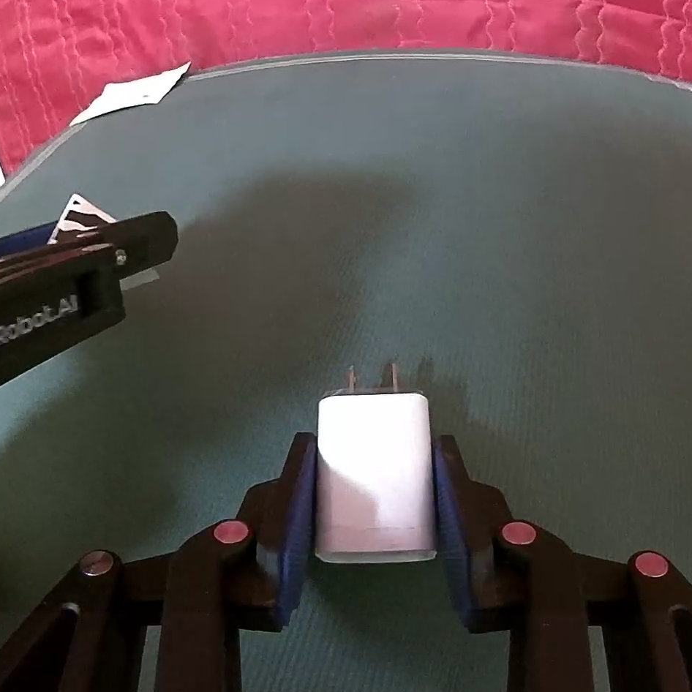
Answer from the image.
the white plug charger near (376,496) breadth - 1.1 inches
